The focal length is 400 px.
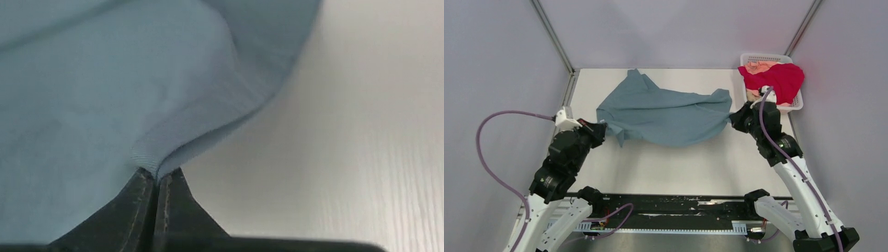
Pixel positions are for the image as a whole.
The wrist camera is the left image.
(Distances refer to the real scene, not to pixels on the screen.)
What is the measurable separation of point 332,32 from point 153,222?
1.042 ft

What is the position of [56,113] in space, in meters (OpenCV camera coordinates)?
(-0.202, -0.015, 0.459)

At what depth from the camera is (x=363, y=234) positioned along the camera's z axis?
0.342m

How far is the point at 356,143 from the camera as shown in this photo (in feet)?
1.155

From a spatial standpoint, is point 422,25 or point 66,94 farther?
point 66,94

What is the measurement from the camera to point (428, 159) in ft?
1.098

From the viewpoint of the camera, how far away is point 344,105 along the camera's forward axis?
1.181 ft

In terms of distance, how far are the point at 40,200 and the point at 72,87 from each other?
14.0cm

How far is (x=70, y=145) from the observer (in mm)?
445

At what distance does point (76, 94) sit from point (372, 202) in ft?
1.090

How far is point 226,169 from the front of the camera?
38.4 cm

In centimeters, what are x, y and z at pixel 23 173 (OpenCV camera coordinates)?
(-24.6, 6.0, 46.1)

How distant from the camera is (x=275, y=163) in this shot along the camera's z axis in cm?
37.1

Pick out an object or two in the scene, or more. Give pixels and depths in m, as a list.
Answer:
- shirt [61, 110]: 0.458 m

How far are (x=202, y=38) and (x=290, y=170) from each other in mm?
159

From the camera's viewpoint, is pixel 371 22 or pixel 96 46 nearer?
pixel 371 22

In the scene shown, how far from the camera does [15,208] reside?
0.458 metres

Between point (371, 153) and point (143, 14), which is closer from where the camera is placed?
point (371, 153)
